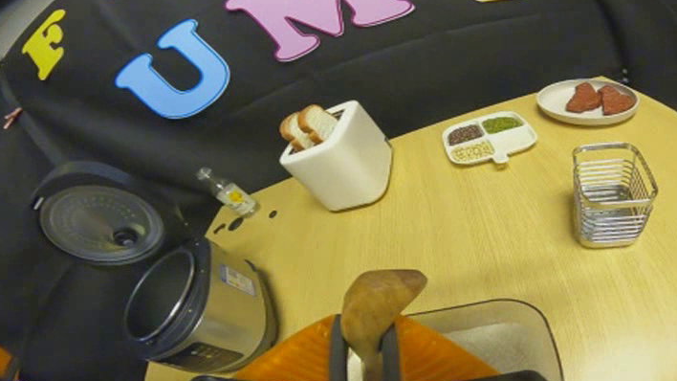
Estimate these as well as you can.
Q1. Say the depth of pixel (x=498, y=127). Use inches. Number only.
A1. 17.5

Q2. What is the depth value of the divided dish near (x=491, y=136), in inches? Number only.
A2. 17.3

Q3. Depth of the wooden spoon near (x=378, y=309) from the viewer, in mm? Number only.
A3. 115

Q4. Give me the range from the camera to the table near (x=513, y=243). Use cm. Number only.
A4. 28.3

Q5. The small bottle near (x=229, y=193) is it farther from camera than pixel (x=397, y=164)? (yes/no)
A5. yes

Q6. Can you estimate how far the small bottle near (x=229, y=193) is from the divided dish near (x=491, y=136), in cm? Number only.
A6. 62.3

